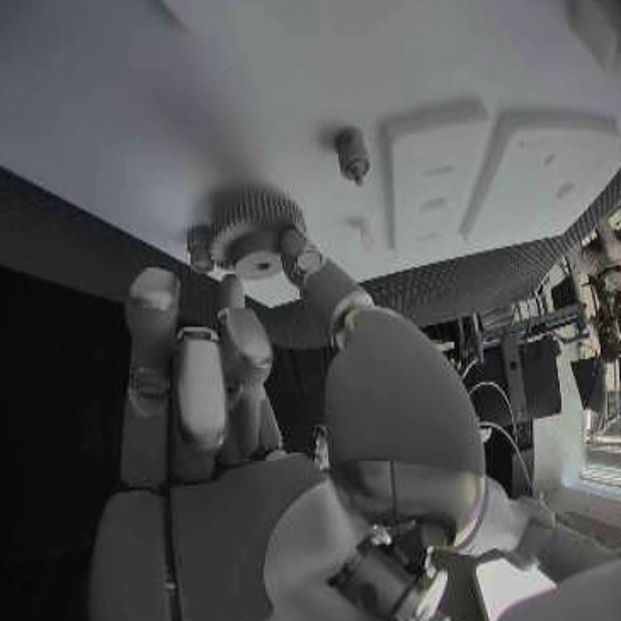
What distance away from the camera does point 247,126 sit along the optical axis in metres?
0.083

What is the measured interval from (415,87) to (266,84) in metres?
0.059

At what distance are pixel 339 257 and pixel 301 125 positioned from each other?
0.121m

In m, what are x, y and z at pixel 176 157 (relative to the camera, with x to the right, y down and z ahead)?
(-0.061, -0.059, 0.087)

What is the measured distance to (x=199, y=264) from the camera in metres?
0.136

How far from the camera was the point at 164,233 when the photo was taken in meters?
0.134

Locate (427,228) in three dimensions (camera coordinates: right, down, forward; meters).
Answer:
(0.091, -0.051, 0.162)

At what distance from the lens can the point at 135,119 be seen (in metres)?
0.064

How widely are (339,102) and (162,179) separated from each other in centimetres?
9.0

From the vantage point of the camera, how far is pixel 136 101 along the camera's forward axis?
5.8 cm

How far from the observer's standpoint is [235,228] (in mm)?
120

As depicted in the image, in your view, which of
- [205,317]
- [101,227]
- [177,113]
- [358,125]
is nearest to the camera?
[177,113]

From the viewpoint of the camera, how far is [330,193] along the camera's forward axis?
12.9 centimetres

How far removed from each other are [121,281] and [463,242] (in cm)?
33.5

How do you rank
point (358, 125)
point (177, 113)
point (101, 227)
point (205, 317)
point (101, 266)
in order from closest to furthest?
point (177, 113)
point (358, 125)
point (101, 227)
point (101, 266)
point (205, 317)

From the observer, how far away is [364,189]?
5.04 inches

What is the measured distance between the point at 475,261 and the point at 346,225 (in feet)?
0.656

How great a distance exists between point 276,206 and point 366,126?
0.059 meters

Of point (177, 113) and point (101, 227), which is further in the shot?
point (101, 227)

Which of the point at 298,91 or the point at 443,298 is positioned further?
the point at 443,298

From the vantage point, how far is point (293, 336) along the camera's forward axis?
1.684 ft

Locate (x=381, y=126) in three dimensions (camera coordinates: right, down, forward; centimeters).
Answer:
(3.4, -6.7, 9.0)

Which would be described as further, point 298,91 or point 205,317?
point 205,317
